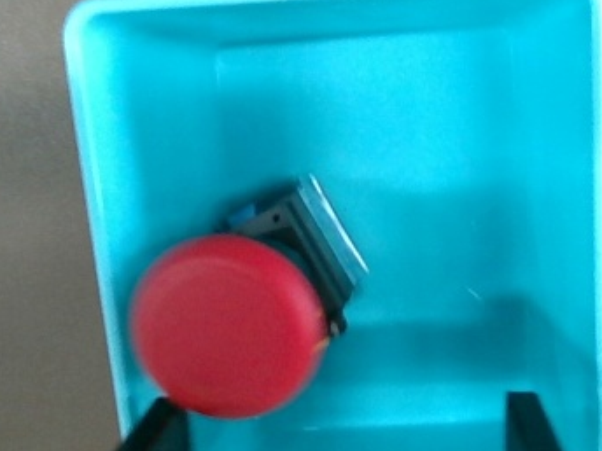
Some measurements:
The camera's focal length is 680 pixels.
Question: What's the z-distance of the point at (170, 207) from the camera in millimetres? Format: JSON
Answer: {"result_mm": 176}

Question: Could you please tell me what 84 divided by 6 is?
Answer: 84 divided by 6 is 14.

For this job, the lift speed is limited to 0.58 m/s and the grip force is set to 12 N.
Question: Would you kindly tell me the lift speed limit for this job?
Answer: The lift speed limit for this job is 0.58 m/s.

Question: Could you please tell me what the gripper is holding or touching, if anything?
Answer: The gripper doesn't appear to be holding anything, as its two dark tips are apart with nothing clamped between them.

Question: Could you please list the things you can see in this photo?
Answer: I can see a cyan bin, a round red object with a dark, boxy part beside it, the dark tips of a gripper, and a greyish-brown surface outside the bin.

Question: Of the cyan box at (562, 175) and the point at (77, 305), which one is farther from the camera? Format: JSON
Answer: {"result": "point at (77, 305)"}

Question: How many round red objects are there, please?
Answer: Just one.

